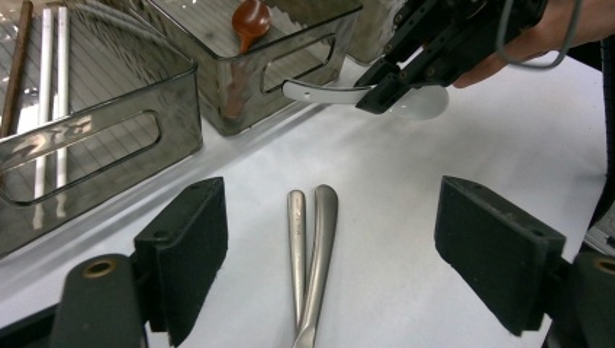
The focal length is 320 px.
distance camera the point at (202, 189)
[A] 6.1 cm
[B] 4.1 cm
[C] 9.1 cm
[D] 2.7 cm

C

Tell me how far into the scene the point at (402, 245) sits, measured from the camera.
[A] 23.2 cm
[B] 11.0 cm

A

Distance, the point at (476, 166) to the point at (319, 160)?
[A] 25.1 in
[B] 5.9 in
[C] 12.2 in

B

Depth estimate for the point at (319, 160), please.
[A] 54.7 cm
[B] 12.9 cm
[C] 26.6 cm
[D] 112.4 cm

C

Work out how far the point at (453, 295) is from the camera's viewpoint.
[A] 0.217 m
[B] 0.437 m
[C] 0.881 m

A

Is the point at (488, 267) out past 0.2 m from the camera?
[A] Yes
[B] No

B

